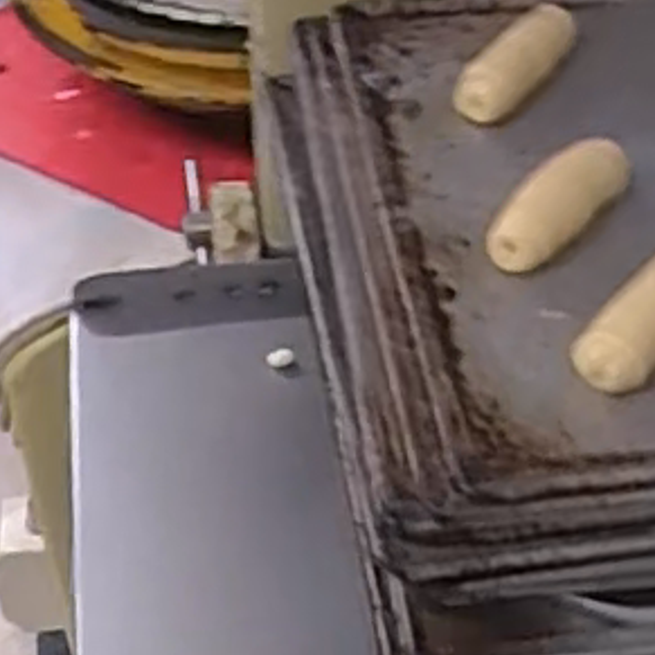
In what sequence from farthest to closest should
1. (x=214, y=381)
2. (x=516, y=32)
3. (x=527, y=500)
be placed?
1. (x=214, y=381)
2. (x=516, y=32)
3. (x=527, y=500)

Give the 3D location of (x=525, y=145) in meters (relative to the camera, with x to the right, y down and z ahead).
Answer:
(0.094, -0.086, 0.611)

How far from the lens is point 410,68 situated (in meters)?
0.659

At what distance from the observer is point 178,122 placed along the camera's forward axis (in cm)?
94.7

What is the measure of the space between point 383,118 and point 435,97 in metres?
0.039

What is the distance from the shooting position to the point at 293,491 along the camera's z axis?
0.675 m

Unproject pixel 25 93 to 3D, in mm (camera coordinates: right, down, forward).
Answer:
(-238, -184, 1016)

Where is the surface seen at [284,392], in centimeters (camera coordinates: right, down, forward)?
(-2.5, 3.8, 74.2)

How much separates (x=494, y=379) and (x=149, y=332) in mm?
338

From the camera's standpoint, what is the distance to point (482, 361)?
50.3 cm

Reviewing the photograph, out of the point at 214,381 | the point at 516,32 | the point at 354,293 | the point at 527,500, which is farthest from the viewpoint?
the point at 214,381

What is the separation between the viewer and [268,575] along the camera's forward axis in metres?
0.632

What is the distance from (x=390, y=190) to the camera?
0.583 metres

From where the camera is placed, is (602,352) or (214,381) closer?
(602,352)

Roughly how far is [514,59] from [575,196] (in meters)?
0.107

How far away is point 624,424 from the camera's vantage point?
0.481m

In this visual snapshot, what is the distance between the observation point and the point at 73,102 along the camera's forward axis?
997 millimetres

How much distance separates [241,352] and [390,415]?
286 mm

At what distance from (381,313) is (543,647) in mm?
153

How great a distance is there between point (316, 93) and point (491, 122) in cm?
9.3

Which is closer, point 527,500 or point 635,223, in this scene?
point 527,500

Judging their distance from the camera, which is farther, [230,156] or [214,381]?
[230,156]

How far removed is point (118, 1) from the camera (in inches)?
35.01
